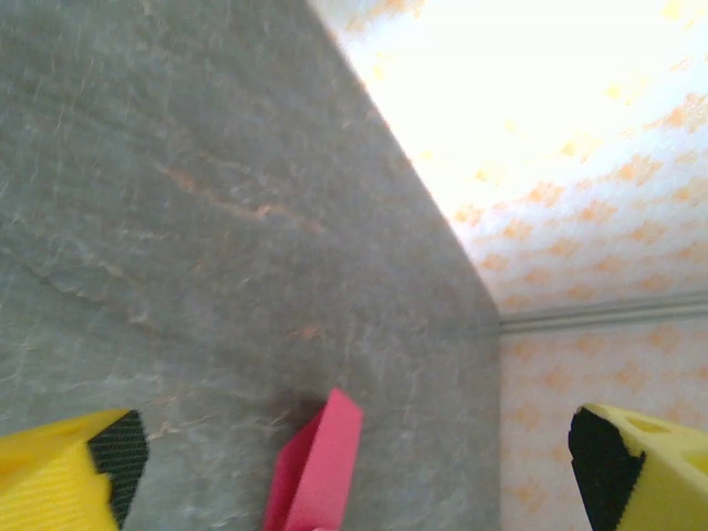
**How much further away from here is the spot at (320,134) than the spot at (641,474)? A rough figure will do.**
About 39 cm.

**Measure the straight-line distance from the spot at (645,221) to the spot at (667,322). A rough figure will do.**
Approximately 25 cm.

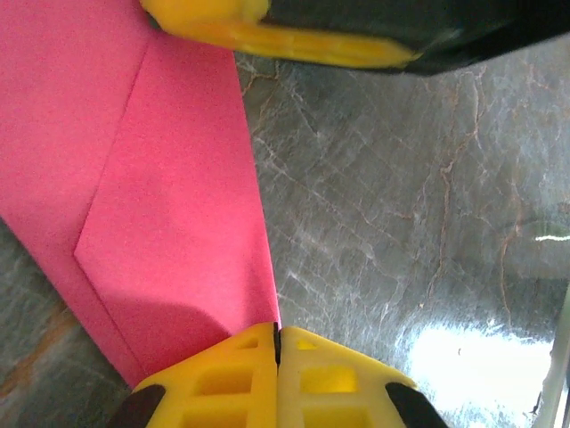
**How much further away from here is the spot at (533,407) than the spot at (230,78)? A rough figure will do.**
About 10 cm.

**Measure the straight-line distance from the spot at (533,407) to the spot at (256,76). A rough figure will do.**
Approximately 23 cm.

